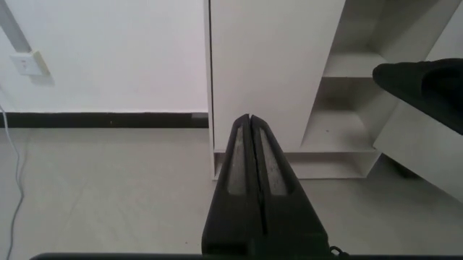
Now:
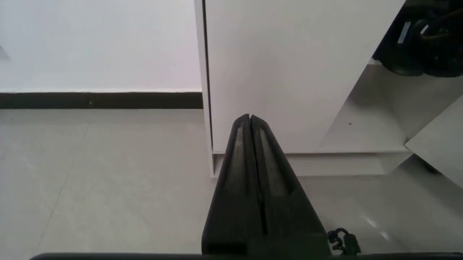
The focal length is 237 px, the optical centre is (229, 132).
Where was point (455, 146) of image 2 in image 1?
[406, 140]
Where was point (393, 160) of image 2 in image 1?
[367, 163]
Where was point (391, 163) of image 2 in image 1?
[366, 166]
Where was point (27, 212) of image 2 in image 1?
[53, 208]
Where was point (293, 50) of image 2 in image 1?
[270, 62]
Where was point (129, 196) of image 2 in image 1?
[142, 195]
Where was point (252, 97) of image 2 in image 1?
[244, 99]
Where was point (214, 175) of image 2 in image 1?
[215, 177]
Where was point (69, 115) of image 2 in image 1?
[92, 132]
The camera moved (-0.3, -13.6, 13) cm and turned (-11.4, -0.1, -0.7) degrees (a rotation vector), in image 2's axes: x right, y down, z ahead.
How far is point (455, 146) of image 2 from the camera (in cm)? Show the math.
Match in image 1: (406, 140)
Lens distortion: too large to triangulate
Depth ≈ 52.3 cm
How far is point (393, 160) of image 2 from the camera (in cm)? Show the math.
Match in image 1: (367, 163)
Lens distortion: small
Without the rotation = (367, 163) rotated by (11.4, 0.1, 0.7) degrees = (367, 117)
Shift in y = 117 - 160 = -43 px
Pixels from centre = 117 - 132 = -15 px
Depth = (focal length * move down - pixels from centre * move ahead) / shift = (237 * (-13.6) - (-15) * 13) / (-43) = (-3223.2 - (-195)) / (-43) = -3028.2 / (-43) = 70.4 cm
